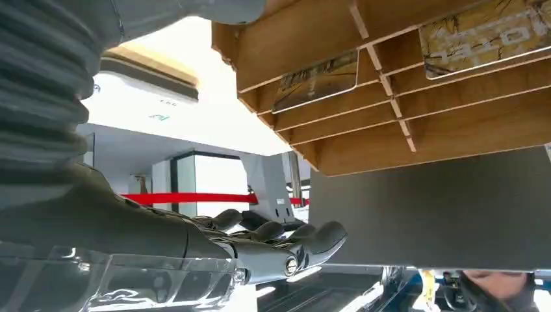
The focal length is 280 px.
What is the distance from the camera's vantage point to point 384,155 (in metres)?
0.27

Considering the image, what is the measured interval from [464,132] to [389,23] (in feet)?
0.44

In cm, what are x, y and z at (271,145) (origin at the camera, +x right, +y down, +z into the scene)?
(-1.2, -3.3, 71.8)

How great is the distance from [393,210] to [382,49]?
7.76 inches

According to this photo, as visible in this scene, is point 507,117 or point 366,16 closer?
point 366,16

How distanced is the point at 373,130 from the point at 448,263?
14.8 centimetres

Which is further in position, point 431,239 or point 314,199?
point 314,199

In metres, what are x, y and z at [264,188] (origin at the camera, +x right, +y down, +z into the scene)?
(-0.067, 0.170, 1.610)

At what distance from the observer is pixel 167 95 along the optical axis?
33.3 centimetres

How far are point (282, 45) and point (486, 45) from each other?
11.9cm

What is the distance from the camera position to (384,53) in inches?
7.12

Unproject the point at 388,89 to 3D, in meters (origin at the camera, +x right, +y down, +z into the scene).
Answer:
(0.076, -0.047, 0.190)

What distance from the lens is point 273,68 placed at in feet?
0.65

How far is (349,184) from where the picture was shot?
359mm

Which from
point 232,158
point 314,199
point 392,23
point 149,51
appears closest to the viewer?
point 392,23

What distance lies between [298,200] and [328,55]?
1967 millimetres

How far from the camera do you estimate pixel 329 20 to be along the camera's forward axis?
0.586 ft

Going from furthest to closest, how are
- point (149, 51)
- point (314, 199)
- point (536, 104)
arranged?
point (314, 199) → point (149, 51) → point (536, 104)

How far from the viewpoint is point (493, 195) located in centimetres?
26.3

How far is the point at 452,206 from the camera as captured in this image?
0.28 m

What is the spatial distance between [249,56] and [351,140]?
13.6cm

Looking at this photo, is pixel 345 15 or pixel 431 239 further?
pixel 431 239

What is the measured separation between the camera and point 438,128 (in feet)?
0.80
